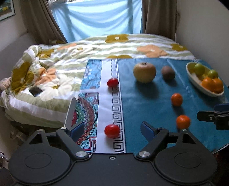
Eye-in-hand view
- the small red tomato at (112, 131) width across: 3.3 cm
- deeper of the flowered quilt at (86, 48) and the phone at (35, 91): the flowered quilt
